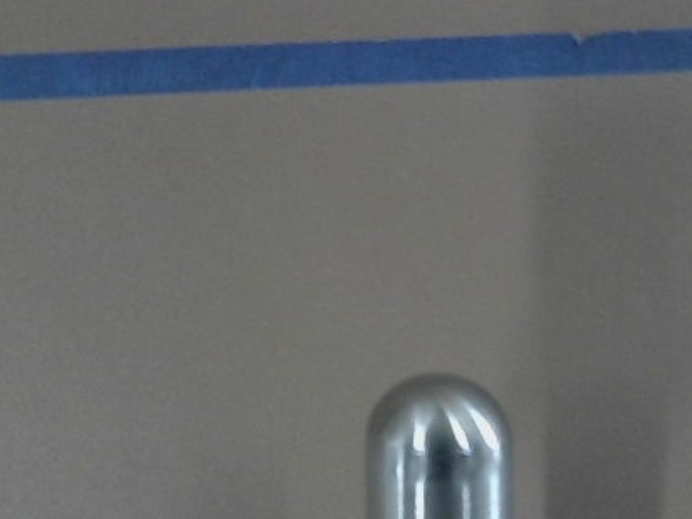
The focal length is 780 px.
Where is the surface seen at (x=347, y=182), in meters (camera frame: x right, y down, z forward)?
(0.000, -0.018, 0.187)

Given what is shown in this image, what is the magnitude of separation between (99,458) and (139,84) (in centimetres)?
9.4

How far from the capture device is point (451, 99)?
0.601 feet

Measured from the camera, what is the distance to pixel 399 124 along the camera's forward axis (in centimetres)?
18.4

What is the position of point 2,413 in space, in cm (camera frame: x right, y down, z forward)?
(-8.6, 3.9, 19.6)

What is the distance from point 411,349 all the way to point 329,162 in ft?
0.167

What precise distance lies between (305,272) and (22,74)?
0.078 meters

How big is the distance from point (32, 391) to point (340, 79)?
0.108m

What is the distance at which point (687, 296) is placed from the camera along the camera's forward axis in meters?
0.193

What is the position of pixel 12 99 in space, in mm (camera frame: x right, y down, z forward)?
(-75, -36, 182)

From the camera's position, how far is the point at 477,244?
0.623ft

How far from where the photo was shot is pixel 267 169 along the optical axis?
0.609ft

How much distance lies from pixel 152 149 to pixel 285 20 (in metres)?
0.043

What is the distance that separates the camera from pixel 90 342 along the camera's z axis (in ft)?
0.634

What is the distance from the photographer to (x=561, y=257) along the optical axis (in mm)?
191

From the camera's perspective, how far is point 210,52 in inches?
7.11

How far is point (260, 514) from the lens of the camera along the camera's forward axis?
7.99 inches

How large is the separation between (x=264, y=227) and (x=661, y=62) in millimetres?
102
